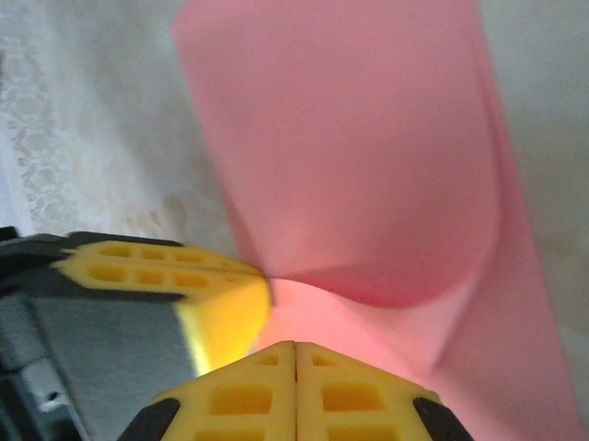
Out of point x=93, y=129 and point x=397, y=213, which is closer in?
Point x=397, y=213
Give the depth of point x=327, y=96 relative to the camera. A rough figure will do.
~97mm
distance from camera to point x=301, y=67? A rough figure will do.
~100mm
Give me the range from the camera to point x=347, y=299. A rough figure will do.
~108mm
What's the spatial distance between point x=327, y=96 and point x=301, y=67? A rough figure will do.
~12mm
